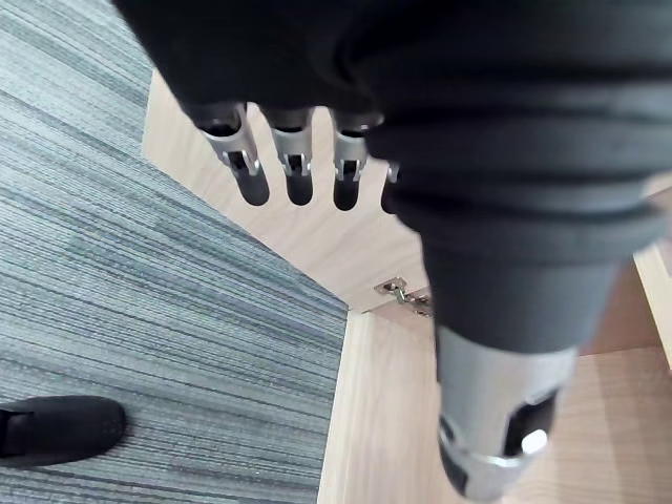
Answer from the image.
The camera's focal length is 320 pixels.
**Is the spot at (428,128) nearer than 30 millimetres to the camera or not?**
no

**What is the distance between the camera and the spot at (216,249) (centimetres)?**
52.2 centimetres

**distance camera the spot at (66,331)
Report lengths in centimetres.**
38.1 centimetres

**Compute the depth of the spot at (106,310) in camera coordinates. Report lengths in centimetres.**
41.1 centimetres

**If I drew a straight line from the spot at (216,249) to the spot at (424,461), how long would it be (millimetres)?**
488 millimetres

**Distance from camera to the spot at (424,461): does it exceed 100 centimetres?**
no

